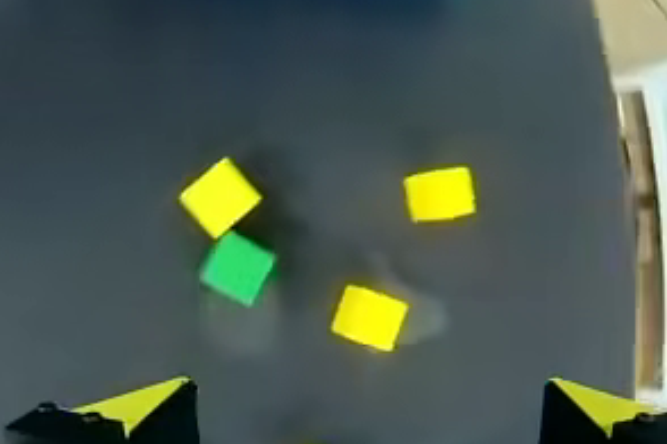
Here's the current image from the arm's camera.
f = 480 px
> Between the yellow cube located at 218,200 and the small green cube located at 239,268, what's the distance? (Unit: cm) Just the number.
3.7
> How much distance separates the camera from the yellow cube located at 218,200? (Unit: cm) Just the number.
23.7
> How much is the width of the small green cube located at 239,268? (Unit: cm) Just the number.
3.4
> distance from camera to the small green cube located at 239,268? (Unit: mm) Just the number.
242
